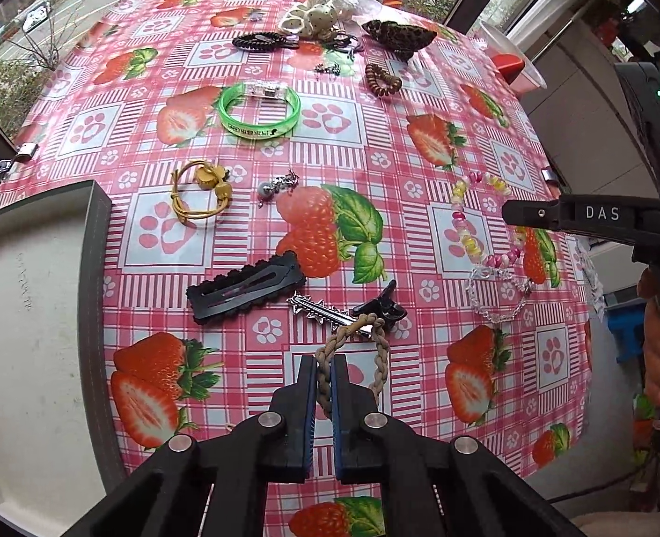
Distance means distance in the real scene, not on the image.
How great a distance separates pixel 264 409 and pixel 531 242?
0.316 m

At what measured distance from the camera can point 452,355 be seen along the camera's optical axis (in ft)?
0.682

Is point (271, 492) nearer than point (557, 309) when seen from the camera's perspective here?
Yes

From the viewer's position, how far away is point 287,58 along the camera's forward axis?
0.880ft

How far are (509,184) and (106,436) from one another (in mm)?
450

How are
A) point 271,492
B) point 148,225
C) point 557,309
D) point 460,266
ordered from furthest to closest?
point 557,309 > point 460,266 > point 148,225 > point 271,492

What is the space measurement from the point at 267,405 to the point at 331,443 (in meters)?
0.051

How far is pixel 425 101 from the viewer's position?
0.294 metres

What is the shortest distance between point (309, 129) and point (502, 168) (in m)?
0.233

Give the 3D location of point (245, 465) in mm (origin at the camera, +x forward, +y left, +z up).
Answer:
(57, 21, -48)

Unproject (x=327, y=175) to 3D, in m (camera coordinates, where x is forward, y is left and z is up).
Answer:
(0.228, 0.002, 0.076)

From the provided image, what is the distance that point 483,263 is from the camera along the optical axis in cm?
24.1

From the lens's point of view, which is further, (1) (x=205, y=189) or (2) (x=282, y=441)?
(1) (x=205, y=189)

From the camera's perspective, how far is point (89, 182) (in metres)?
0.153

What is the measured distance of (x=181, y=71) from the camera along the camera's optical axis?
0.233m

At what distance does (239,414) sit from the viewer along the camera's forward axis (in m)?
0.162

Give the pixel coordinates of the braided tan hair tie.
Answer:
(359,348)

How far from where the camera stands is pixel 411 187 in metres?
0.244

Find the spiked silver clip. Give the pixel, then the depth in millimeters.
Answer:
[321, 313], 189 millimeters
